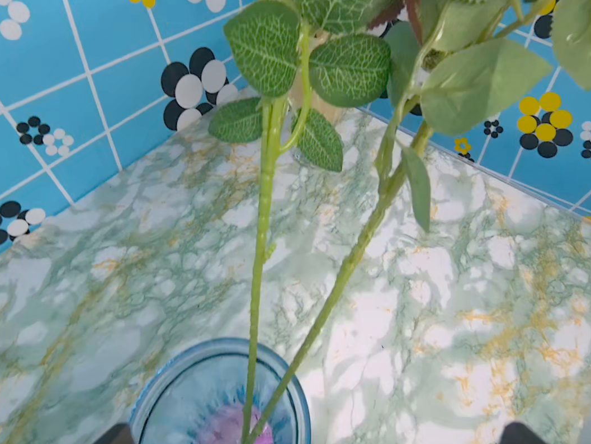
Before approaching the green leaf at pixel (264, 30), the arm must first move 0.016 metres to the left and 0.087 metres up.
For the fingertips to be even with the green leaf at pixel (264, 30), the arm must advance 0.085 metres.
